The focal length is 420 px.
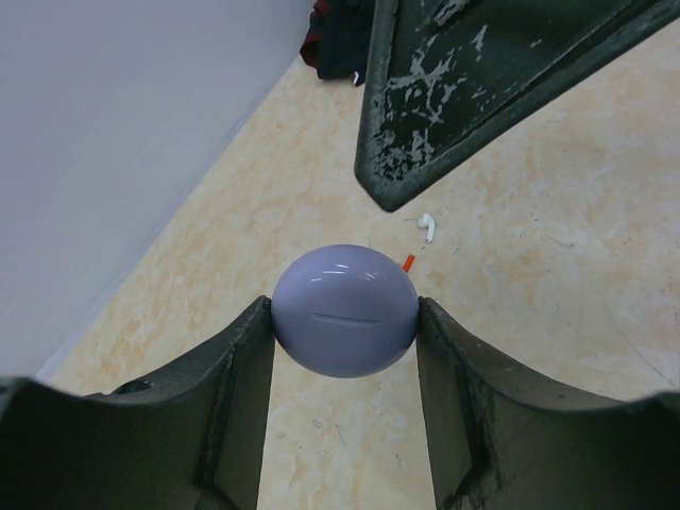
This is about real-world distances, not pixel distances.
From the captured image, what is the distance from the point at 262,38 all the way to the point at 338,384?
56.5 cm

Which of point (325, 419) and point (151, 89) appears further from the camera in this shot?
point (151, 89)

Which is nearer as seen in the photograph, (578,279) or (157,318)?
(578,279)

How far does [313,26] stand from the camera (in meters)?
0.674

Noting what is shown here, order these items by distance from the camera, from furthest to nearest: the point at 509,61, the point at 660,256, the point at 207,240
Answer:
the point at 207,240, the point at 660,256, the point at 509,61

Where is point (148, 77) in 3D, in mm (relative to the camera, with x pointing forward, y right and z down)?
(558, -268, -243)

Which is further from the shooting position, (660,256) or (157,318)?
(157,318)

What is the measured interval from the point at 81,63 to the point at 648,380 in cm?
65.7

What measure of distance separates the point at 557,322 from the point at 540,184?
0.143 metres

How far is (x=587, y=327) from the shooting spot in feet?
1.066

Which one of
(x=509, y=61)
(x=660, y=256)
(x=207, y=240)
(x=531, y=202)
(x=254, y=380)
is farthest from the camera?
(x=207, y=240)

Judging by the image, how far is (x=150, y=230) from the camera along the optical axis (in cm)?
62.4

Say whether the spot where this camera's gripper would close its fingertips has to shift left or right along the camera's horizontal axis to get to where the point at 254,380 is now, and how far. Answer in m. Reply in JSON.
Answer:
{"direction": "left", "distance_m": 0.026}

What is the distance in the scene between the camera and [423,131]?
3.08 inches

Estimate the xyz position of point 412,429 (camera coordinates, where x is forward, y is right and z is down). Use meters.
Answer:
(0.339, 0.055, 0.143)

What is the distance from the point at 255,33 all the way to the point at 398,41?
2.227 feet

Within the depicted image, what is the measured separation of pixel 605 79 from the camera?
43.7 centimetres

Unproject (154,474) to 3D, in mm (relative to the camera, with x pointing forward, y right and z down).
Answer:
(62, -29, 33)

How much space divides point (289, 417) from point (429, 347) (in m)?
0.300

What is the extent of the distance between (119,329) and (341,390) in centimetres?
34.4

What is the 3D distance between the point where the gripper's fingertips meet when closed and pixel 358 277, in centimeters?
2.8

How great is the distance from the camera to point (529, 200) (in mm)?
401

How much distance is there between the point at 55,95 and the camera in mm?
487

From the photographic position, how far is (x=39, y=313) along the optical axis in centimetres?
54.5

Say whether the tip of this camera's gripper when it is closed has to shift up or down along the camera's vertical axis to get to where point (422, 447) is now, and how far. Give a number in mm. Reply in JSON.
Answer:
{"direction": "down", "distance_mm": 134}

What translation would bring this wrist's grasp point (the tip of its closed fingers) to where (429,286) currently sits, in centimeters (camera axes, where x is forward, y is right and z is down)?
(24.9, 8.0, 1.0)

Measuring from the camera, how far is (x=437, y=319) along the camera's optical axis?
127 mm
